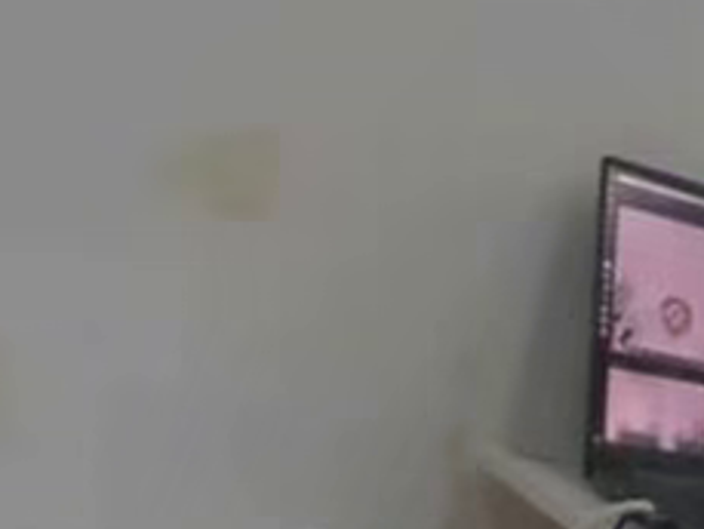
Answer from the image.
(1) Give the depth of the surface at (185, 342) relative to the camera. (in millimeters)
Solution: It's 755 mm away.
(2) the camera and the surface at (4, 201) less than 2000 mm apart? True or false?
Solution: True.
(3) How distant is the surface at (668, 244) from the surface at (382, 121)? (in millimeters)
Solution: 260 mm or so.
